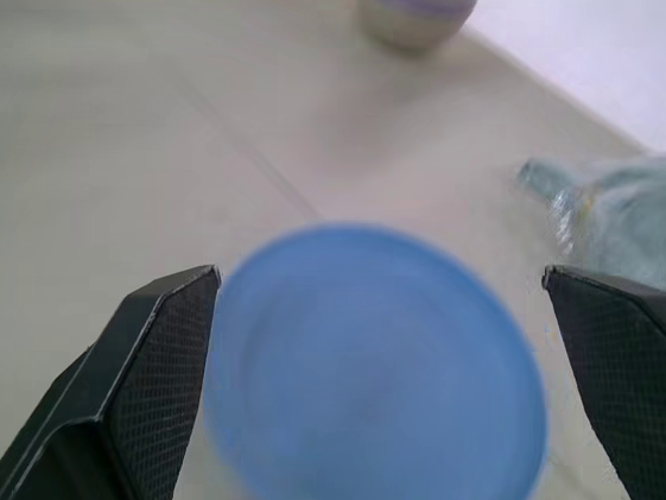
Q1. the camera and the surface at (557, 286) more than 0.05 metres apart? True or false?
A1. True

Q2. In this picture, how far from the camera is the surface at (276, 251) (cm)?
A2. 30.8 centimetres

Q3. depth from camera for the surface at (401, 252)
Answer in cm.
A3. 34.3 centimetres

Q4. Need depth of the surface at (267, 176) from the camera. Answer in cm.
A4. 39.8 centimetres

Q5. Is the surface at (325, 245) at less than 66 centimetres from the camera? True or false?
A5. True

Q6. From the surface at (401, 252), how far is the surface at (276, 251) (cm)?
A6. 9.4 centimetres

